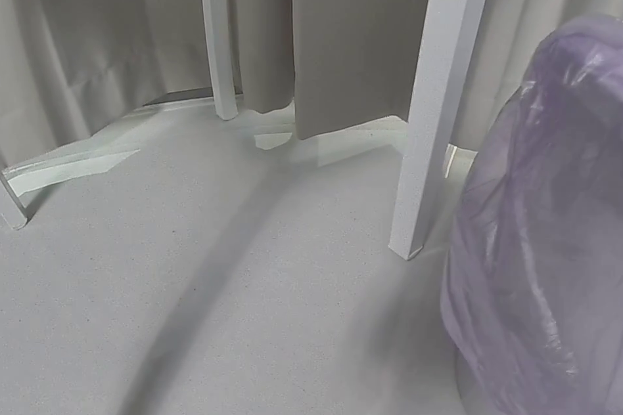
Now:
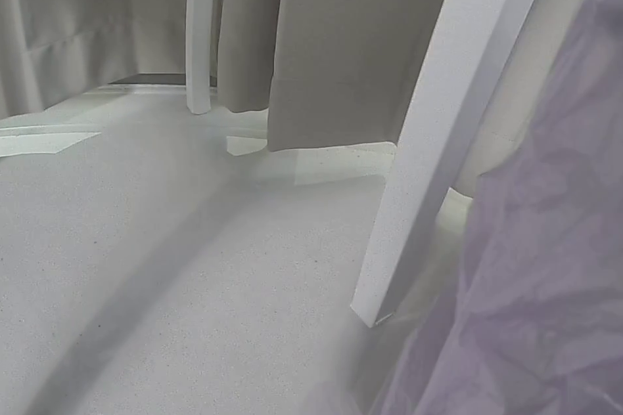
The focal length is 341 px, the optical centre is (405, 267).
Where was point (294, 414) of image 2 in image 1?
[359, 325]
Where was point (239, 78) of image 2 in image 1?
[262, 83]
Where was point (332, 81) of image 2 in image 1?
[343, 75]
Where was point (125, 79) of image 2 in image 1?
[156, 99]
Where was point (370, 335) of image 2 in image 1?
[408, 265]
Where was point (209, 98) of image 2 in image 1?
[236, 105]
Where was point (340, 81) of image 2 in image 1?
[349, 74]
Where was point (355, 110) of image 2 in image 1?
[364, 96]
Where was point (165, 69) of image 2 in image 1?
[191, 86]
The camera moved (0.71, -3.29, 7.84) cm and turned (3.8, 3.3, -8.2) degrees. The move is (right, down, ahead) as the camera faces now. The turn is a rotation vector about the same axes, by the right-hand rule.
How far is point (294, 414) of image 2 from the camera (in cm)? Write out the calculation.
Same point in image 1: (359, 325)
Lens distortion: too large to triangulate
Estimated depth: about 20.3 cm
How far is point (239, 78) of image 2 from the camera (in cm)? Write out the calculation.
Same point in image 1: (262, 83)
Lens distortion: too large to triangulate
Estimated depth: about 32.9 cm
